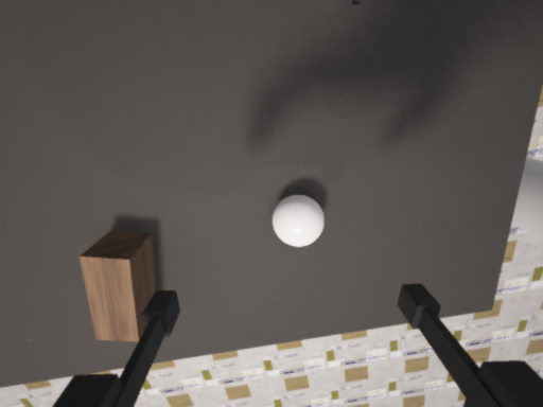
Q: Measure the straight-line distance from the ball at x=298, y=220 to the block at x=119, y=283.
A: 17.7 cm
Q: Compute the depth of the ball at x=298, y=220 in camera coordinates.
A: 21.5 cm
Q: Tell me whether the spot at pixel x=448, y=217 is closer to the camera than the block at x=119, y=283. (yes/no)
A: No
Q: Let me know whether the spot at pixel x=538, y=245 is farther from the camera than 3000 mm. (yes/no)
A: No
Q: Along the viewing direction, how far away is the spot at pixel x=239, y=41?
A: 20.4 cm
